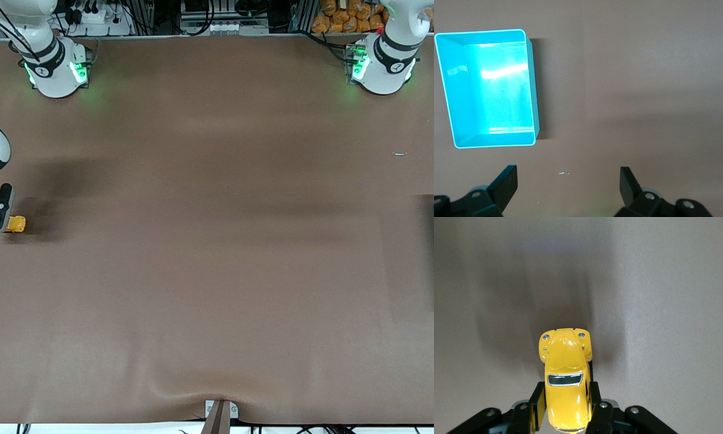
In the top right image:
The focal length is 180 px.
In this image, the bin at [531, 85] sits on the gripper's left.
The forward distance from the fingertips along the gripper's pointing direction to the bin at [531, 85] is 36.0 cm.
